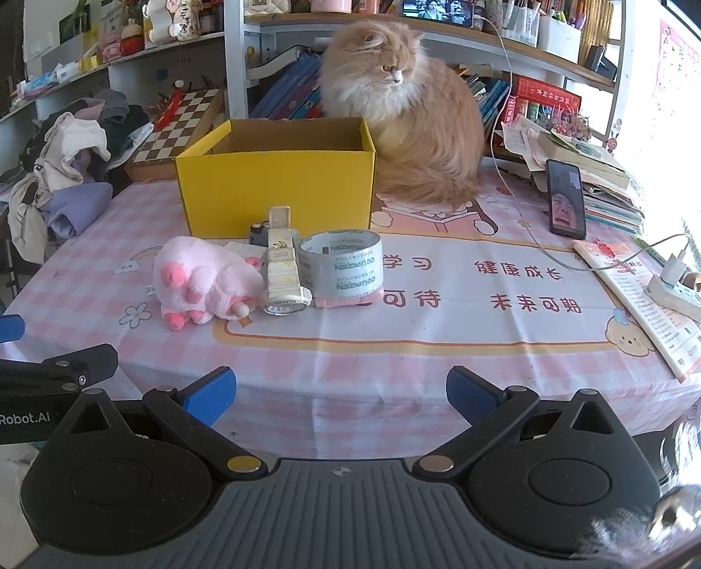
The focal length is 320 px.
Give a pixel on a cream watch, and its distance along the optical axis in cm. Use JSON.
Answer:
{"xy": [283, 272], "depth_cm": 26.8}

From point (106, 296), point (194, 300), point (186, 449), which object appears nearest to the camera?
point (186, 449)

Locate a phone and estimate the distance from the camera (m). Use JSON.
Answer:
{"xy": [565, 197], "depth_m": 0.460}

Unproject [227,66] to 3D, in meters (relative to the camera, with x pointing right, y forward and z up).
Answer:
(-0.241, 0.556, 0.487)

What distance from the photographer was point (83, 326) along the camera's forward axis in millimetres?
280

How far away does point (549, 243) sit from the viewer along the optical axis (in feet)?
1.423

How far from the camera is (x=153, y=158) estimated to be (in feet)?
1.793

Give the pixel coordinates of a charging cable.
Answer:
(532, 236)

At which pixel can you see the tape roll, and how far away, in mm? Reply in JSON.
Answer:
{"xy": [341, 261], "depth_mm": 279}

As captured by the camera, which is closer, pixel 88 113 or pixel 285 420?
pixel 285 420

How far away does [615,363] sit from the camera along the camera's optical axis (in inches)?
10.22

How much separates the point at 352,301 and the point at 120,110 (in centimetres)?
71.3

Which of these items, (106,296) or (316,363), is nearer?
(316,363)

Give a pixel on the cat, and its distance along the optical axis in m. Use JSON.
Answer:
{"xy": [408, 123], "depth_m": 0.469}

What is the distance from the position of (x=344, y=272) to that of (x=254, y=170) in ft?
0.540

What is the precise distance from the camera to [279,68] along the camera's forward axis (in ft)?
1.969

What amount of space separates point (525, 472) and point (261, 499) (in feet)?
0.153

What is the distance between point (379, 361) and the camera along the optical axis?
0.885ft

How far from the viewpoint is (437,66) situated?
0.454 m

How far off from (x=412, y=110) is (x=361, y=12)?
0.295 metres

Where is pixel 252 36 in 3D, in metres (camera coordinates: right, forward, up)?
(-0.216, 0.615, 0.637)

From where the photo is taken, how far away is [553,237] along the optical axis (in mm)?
448
